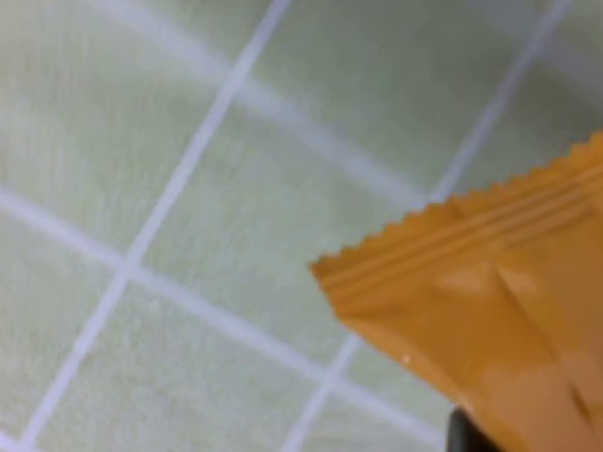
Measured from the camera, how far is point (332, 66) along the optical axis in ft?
0.566

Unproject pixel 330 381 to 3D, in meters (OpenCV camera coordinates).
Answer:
(0.006, 0.033, 0.182)

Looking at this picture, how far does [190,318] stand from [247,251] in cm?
1.8

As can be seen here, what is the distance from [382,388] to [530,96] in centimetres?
7.0

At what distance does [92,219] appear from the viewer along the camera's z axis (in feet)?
0.543

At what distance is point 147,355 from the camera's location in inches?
6.77

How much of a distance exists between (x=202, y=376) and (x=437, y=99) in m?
0.075

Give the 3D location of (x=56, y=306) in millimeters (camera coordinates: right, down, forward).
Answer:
(-47, 15, 166)

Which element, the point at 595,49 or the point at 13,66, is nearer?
the point at 13,66

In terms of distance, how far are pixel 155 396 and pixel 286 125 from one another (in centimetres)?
6.0

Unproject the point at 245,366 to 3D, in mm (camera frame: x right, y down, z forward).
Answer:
(-12, 29, 177)

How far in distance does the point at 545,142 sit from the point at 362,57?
0.045m

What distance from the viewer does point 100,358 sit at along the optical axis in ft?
0.557

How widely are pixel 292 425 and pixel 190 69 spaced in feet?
0.249

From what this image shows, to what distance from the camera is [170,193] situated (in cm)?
16.9

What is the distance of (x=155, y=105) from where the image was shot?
0.542 ft

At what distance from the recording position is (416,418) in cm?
18.8

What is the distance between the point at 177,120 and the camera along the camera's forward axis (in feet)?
0.547

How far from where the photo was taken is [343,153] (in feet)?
0.577
